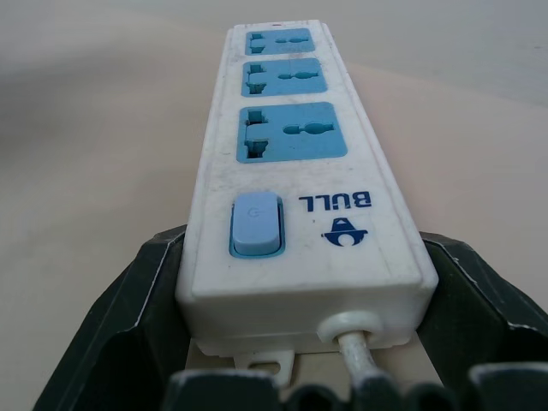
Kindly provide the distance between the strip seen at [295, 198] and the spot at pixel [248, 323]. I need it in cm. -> 3.2cm
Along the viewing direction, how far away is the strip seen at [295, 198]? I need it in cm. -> 8.6cm
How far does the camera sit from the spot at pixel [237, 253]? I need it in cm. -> 7.4cm
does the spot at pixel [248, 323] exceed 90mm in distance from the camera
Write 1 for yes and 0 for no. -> 0
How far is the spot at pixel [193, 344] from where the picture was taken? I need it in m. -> 0.094m
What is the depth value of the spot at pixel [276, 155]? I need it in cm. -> 9.9cm
